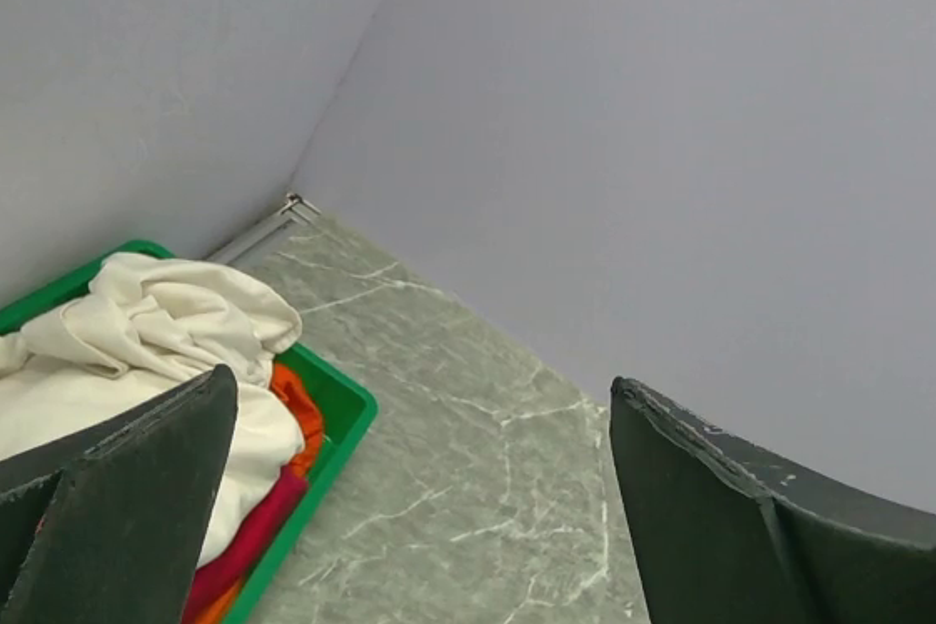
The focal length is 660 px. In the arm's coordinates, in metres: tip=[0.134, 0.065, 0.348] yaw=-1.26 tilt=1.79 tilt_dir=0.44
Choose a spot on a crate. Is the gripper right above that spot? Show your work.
Crate: at (346, 406)
Going straight down, the gripper lands: below the image
Offset right in the image ≈ 0.080 m
Offset up in the image ≈ 0.286 m
Image right, in the arm's axes = (cos(yaw), sin(yaw)) = (cos(-1.26), sin(-1.26)) = (0.306, -0.952)
Image up, in the arm's axes = (-sin(yaw), cos(yaw)) = (0.952, 0.306)
Move = offset right * image right + offset up * image up = 0.080 * (0.306, -0.952) + 0.286 * (0.952, 0.306) = (0.297, 0.011) m
New position = tip + move = (0.134, 0.065) + (0.297, 0.011) = (0.431, 0.076) m
Length of the move = sqrt(0.297^2 + 0.011^2) = 0.297 m
Lined up (within 0.02 m)? 0.297 >= 0.02, so no
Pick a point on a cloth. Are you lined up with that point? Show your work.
Cloth: at (157, 322)
Going straight down, the gripper lands: below the image
Offset right in the image ≈ -0.076 m
Offset up in the image ≈ 0.220 m
Image right, in the arm's axes = (cos(yaw), sin(yaw)) = (cos(-1.26), sin(-1.26)) = (0.306, -0.952)
Image up, in the arm's axes = (-sin(yaw), cos(yaw)) = (0.952, 0.306)
Move = offset right * image right + offset up * image up = -0.076 * (0.306, -0.952) + 0.220 * (0.952, 0.306) = (0.186, 0.140) m
New position = tip + move = (0.134, 0.065) + (0.186, 0.140) = (0.320, 0.205) m
Length of the move = sqrt(0.186^2 + 0.140^2) = 0.233 m
Lined up (within 0.02 m)? 0.233 >= 0.02, so no
